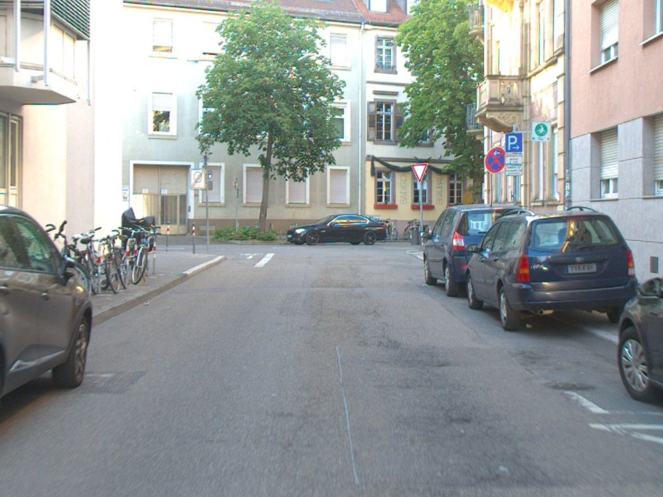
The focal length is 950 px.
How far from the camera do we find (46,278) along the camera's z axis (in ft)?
24.3

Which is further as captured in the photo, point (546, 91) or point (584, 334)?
point (546, 91)

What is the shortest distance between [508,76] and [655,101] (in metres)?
11.2

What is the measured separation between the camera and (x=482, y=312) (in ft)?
48.1

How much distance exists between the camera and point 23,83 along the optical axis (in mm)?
16061

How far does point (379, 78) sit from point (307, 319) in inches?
1735

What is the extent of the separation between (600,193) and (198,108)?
34.0 m

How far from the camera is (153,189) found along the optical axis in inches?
2039

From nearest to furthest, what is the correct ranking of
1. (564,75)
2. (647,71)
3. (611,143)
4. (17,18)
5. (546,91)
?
(17,18)
(647,71)
(611,143)
(564,75)
(546,91)

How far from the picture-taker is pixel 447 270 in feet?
59.2

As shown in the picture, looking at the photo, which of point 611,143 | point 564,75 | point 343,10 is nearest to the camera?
point 611,143

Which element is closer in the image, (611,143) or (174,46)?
(611,143)

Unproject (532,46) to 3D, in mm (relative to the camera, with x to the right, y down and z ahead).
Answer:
(5810, -5546, 27220)

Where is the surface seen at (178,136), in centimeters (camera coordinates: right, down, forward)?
(-827, -578, 5151)

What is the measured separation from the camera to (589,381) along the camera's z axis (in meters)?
8.93

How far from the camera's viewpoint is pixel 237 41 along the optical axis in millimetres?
45273

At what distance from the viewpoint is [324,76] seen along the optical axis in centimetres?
4732

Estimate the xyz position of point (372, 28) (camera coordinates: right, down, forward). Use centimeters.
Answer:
(245, -1234, 5569)

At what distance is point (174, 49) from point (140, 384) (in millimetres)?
44785

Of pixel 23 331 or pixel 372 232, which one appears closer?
pixel 23 331

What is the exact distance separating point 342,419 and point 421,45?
4377 centimetres

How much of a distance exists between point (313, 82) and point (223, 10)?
311 inches

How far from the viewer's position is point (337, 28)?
55038 millimetres
